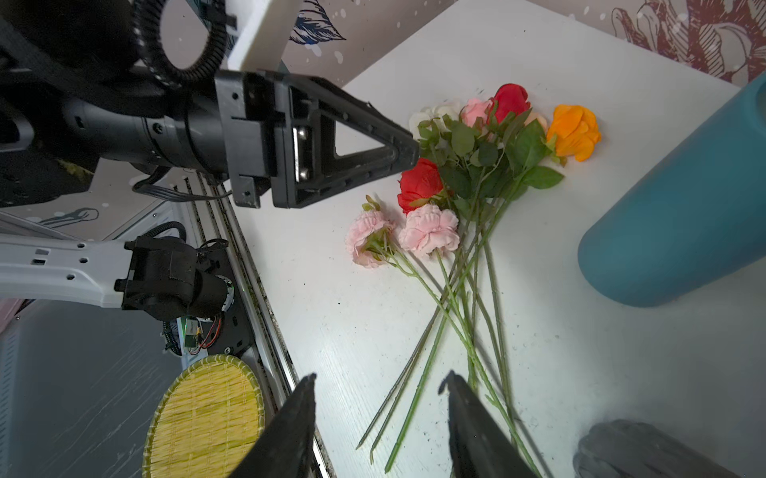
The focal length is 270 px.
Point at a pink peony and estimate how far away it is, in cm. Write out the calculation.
Pixel: (429, 233)
Endpoints: (400, 231), (456, 227)
Apparent span = √((456 − 400)² + (231 − 227)²) = 56 px
Actual span ≈ 7.4 cm
Depth = focal length × actual span / apparent span = 270 × 7.4 / 56 = 35.7 cm
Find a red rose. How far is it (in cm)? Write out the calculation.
Pixel: (421, 185)
Endpoints: (397, 196), (437, 170)
Apparent span = √((437 − 397)² + (196 − 170)²) = 48 px
Actual span ≈ 6.8 cm
Depth = focal length × actual span / apparent span = 270 × 6.8 / 48 = 38.2 cm
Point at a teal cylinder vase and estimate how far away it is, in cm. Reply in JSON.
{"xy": [682, 231], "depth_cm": 19.2}
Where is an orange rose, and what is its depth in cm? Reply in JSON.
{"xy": [573, 126], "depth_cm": 34.8}
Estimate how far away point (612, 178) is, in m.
0.36
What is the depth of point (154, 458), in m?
0.35
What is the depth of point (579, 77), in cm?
43.5
